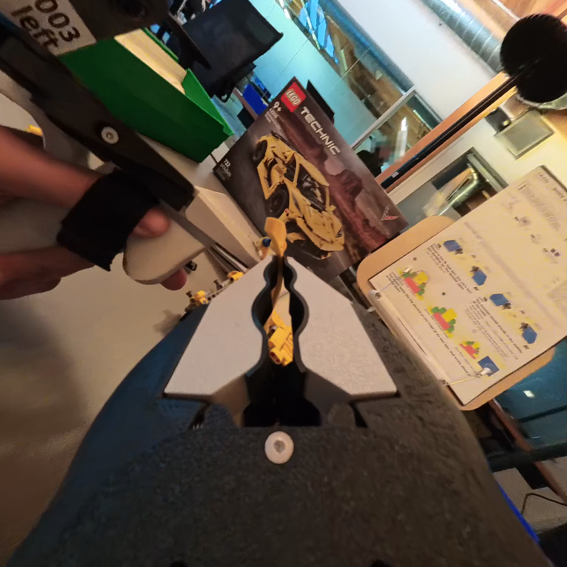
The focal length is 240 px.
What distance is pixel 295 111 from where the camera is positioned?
1.625 feet

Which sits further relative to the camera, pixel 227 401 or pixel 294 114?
pixel 294 114

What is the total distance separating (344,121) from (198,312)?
15.303ft

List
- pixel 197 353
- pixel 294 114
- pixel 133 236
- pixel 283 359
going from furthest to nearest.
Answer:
pixel 294 114 → pixel 283 359 → pixel 133 236 → pixel 197 353

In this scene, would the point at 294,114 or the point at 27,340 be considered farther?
the point at 294,114

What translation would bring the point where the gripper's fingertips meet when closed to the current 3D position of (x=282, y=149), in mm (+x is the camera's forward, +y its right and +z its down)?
(364, -1, -276)

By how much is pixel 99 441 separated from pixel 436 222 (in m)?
0.589

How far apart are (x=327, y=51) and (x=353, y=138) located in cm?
155.1

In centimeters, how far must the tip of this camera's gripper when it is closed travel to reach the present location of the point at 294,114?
48.3

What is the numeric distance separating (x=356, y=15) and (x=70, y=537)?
17.376 feet

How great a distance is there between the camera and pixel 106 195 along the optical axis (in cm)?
9.9

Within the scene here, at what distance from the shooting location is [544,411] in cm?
311.9

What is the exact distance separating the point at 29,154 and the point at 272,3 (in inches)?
245.08

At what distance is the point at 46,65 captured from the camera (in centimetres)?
8.5

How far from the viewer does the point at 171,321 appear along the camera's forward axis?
0.242 metres

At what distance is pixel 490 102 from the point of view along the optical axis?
123.6 cm

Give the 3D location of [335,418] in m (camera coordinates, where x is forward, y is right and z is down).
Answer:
(0.058, 0.013, 0.033)

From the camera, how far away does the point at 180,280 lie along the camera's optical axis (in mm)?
162

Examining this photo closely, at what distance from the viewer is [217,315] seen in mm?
90

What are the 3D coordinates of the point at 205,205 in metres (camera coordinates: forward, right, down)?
(0.122, -0.040, -0.040)

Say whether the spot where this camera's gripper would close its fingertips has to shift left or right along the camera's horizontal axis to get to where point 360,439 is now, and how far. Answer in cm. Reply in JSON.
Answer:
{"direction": "right", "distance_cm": 1.7}

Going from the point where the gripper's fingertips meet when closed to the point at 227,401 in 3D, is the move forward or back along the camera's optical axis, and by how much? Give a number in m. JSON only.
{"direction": "back", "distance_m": 0.087}

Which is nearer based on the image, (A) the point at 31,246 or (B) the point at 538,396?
(A) the point at 31,246

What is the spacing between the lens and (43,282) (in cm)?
12.8

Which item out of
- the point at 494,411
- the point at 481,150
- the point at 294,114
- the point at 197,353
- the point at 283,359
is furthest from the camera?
the point at 481,150

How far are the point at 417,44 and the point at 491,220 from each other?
419.8 cm

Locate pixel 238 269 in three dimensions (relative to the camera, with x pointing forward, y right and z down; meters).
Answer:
(0.350, -0.067, -0.021)
